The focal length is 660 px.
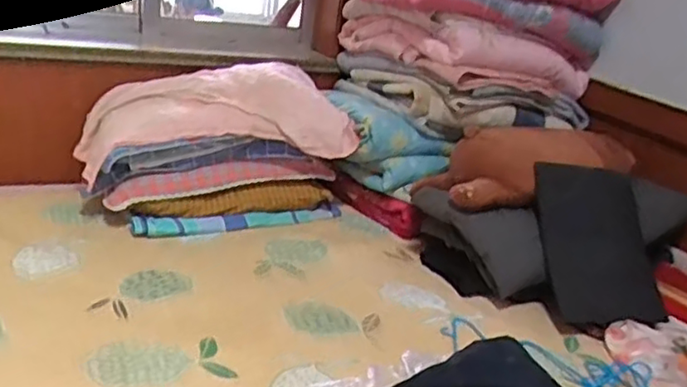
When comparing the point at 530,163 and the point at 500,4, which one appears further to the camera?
the point at 500,4

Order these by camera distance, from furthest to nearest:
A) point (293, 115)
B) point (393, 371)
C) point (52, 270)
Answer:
point (293, 115), point (52, 270), point (393, 371)

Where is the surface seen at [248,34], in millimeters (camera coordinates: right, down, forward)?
(-302, -505, 2094)

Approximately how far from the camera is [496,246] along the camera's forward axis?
1366 millimetres

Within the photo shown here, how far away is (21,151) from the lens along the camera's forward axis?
1.671 m

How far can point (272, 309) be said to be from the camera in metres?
1.284

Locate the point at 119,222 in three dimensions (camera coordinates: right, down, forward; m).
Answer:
(-0.518, 0.068, 1.524)

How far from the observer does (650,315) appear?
4.411 feet

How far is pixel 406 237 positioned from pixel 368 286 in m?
0.260

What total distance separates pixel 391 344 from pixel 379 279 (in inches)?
9.26

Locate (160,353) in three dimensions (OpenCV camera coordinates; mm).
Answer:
(-295, 258, 1063)

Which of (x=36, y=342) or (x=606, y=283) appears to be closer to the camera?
(x=36, y=342)

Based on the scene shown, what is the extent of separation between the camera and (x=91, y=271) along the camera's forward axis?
50.96 inches

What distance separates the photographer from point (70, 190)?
65.20 inches

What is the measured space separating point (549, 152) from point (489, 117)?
0.261 metres

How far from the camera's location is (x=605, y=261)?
1361 millimetres

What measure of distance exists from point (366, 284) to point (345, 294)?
61 millimetres

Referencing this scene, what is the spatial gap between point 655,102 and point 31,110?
5.468 feet

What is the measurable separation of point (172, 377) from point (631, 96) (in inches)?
61.18

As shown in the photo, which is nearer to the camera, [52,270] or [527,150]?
[52,270]

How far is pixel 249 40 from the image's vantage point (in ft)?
6.863

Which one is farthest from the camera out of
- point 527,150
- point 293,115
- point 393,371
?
point 293,115

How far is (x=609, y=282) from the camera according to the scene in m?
1.376
